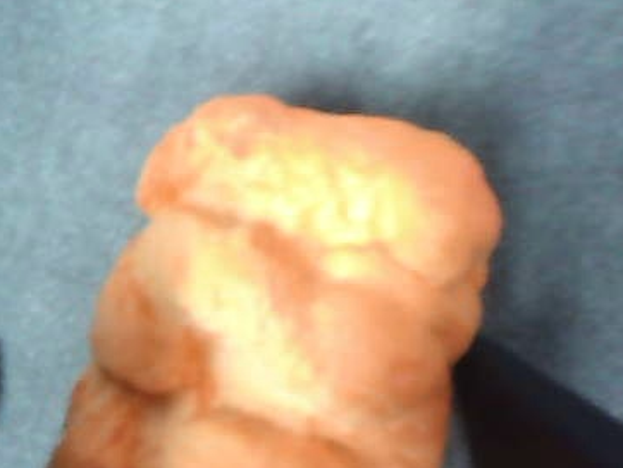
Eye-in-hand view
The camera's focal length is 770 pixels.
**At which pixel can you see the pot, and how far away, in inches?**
I don't see the pot anywhere in the frame.

